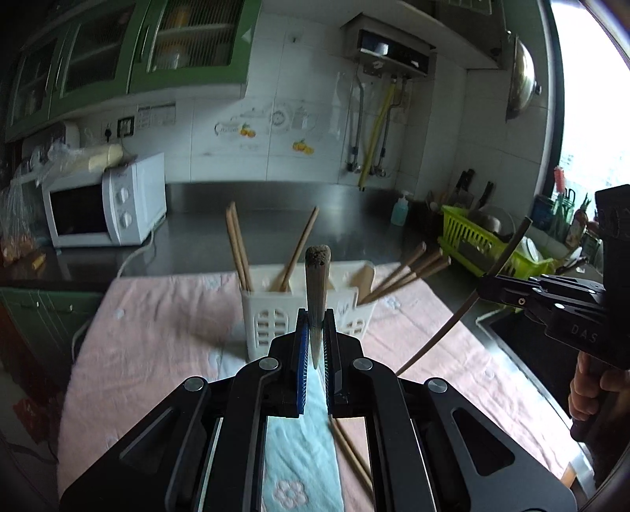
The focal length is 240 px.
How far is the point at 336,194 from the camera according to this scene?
3.682ft

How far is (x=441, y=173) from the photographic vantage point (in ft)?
3.488

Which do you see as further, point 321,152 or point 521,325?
point 321,152

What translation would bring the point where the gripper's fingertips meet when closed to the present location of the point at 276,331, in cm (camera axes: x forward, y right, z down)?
(18.4, -5.5, 6.9)

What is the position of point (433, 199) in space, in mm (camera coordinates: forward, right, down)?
(1088, 577, -272)

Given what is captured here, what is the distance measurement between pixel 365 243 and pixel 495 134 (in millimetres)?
817

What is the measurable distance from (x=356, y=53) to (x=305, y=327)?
1.027 metres

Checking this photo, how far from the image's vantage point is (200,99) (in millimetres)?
743

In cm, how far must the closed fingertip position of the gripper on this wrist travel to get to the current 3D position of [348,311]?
21.2

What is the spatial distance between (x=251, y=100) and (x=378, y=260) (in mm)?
795

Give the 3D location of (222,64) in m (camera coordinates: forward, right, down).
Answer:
(0.499, -0.273, -0.549)

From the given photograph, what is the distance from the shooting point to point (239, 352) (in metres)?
0.359

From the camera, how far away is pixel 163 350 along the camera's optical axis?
321 millimetres

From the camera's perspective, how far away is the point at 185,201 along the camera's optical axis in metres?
0.914

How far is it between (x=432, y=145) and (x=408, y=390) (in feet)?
3.873

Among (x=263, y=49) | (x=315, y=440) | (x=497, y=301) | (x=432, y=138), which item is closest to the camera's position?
(x=497, y=301)

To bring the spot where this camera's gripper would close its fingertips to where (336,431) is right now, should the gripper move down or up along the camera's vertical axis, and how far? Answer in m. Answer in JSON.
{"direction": "down", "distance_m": 0.199}

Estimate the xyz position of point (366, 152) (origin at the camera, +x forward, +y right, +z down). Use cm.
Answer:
(106.7, 23.2, -48.4)

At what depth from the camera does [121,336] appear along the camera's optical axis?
0.313 m

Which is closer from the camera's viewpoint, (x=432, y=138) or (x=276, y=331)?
(x=276, y=331)

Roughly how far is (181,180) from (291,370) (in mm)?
1045

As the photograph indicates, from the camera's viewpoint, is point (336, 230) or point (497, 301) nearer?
point (497, 301)

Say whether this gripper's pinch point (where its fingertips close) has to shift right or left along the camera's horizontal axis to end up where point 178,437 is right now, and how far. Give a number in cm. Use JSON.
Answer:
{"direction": "left", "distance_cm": 3.7}

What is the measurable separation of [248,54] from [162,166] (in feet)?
1.727

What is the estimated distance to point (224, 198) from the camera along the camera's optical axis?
3.173 feet

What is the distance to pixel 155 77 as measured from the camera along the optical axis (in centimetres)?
42.7

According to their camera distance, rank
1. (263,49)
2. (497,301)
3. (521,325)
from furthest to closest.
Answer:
(263,49) > (521,325) > (497,301)
